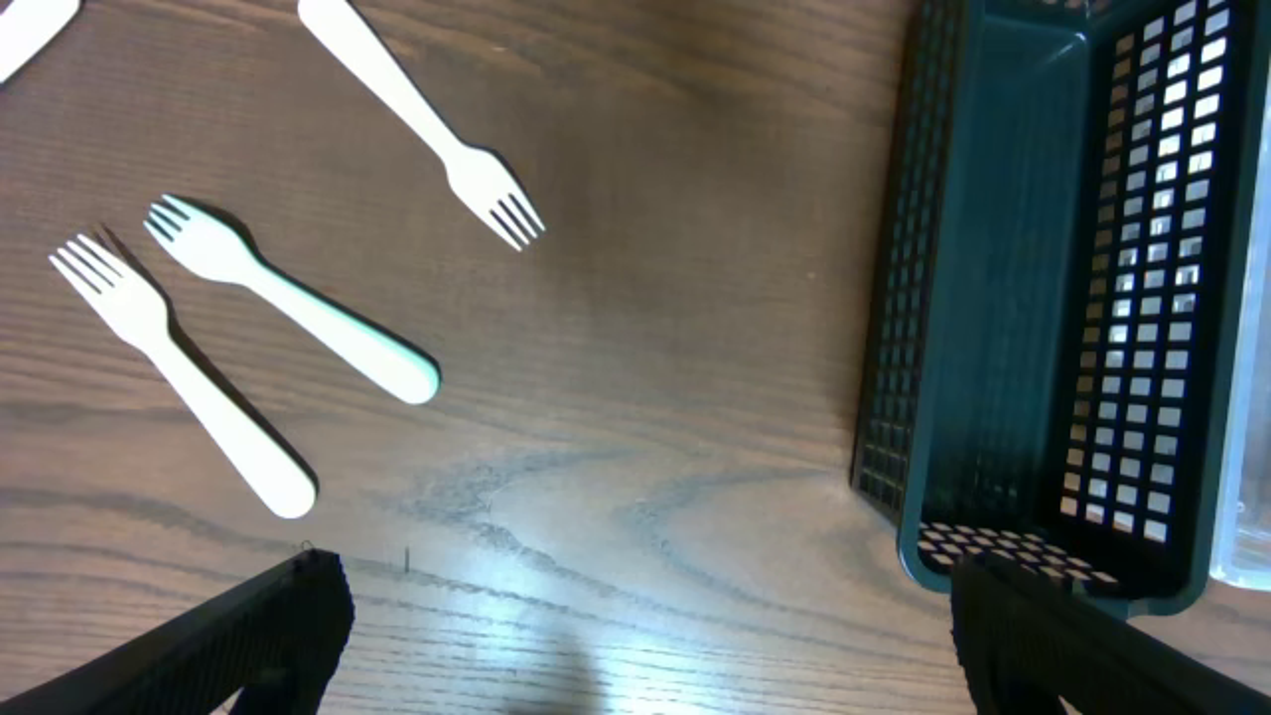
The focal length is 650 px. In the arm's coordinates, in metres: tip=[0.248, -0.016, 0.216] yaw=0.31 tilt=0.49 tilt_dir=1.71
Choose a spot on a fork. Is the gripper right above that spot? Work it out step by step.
Fork: at (104, 279)
Going straight down, the gripper lands at: (595, 438)
Error right in the image ≈ -0.233 m
Error up in the image ≈ 0.075 m
Image right, in the arm's axes = (cos(yaw), sin(yaw)) = (cos(0.31), sin(0.31)) = (0.952, 0.305)
Image up, in the arm's axes = (-sin(yaw), cos(yaw)) = (-0.305, 0.952)
Move = error right × image right + error up × image up = -0.233 × (0.952, 0.305) + 0.075 × (-0.305, 0.952) = (-0.245, 0.000) m
Goal = tip + move = (0.248, -0.016) + (-0.245, 0.000) = (0.003, -0.016) m
Length of the move = √((-0.245)² + 0.000²) = 0.245 m
Lined up (within 0.02 m)? 0.245 ≥ 0.02, so no
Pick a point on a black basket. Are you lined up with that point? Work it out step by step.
Black basket: at (1069, 221)
Going straight down, the gripper lands at: (595, 438)
Error right in the image ≈ 0.248 m
Error up in the image ≈ 0.116 m
Image right, in the arm's axes = (cos(yaw), sin(yaw)) = (cos(0.31), sin(0.31)) = (0.952, 0.305)
Image up, in the arm's axes = (-sin(yaw), cos(yaw)) = (-0.305, 0.952)
Move = error right × image right + error up × image up = 0.248 × (0.952, 0.305) + 0.116 × (-0.305, 0.952) = (0.201, 0.186) m
Goal = tip + move = (0.248, -0.016) + (0.201, 0.186) = (0.449, 0.170) m
Length of the move = √(0.201² + 0.186²) = 0.274 m
Lined up (within 0.02 m)? 0.274 ≥ 0.02, so no
